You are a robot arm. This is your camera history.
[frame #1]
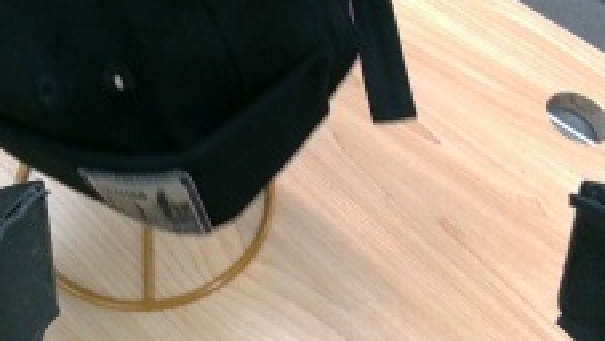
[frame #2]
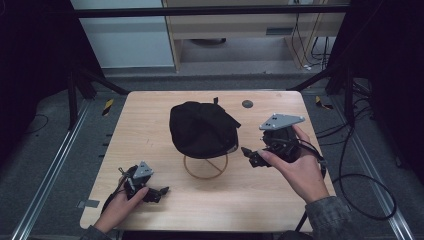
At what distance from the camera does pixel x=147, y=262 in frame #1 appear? 32.7 cm
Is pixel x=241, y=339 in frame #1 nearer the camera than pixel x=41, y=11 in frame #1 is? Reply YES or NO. NO
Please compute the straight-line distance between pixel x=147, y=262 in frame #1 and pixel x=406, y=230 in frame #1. 16.1 cm
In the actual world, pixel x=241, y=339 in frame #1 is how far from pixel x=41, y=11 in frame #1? 21.9 cm
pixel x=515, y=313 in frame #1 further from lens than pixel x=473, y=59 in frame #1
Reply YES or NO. NO
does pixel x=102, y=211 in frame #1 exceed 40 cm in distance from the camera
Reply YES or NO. NO
